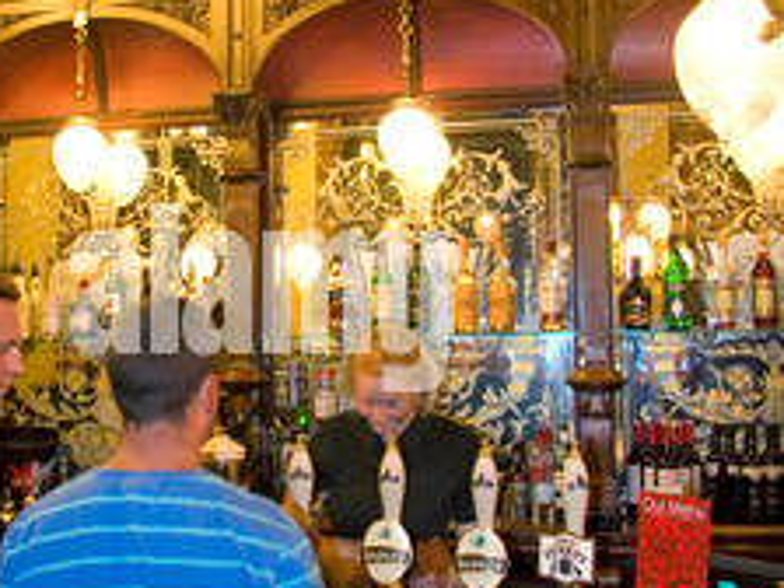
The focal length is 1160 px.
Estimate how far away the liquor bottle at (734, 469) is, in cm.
475.8
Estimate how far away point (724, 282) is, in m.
4.879
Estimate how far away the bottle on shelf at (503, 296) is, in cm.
503.5
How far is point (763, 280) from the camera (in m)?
4.795
